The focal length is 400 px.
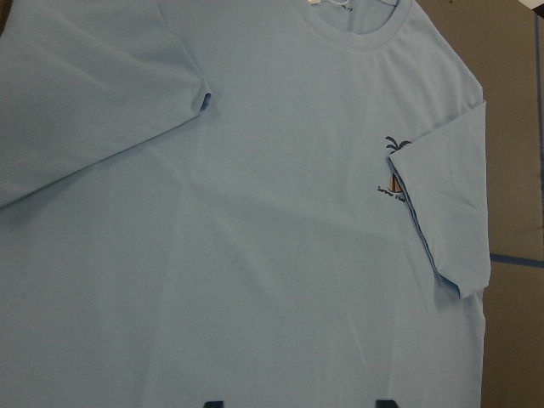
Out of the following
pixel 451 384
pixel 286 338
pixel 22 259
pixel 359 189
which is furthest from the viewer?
pixel 451 384

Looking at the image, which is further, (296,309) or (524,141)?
(524,141)

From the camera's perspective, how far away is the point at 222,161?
31.9cm

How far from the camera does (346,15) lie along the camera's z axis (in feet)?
1.341

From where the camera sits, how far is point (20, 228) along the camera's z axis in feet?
0.802

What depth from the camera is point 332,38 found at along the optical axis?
39.5cm

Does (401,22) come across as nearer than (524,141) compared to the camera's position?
Yes

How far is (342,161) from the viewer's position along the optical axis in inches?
15.10

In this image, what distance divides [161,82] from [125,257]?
0.438ft

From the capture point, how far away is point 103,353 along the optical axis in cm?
26.0

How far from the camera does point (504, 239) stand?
51.3 centimetres

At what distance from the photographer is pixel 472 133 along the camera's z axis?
48.9 cm

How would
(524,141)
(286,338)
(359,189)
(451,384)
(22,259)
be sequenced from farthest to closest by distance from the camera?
(524,141) → (451,384) → (359,189) → (286,338) → (22,259)

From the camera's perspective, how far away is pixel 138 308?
27.4cm

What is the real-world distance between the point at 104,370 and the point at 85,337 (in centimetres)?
2.6

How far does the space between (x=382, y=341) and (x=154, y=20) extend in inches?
13.66

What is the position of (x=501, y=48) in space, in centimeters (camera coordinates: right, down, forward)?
(32.7, -22.5, 56.2)

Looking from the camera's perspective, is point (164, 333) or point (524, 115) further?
point (524, 115)

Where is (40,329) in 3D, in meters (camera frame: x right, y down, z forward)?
(-0.144, 0.076, 0.244)

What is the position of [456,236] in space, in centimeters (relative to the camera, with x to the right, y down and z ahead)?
(20.9, 3.5, 45.0)

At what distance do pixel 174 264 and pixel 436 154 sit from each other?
322 millimetres

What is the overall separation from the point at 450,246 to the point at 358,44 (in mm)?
244

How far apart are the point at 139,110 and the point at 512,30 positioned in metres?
0.575
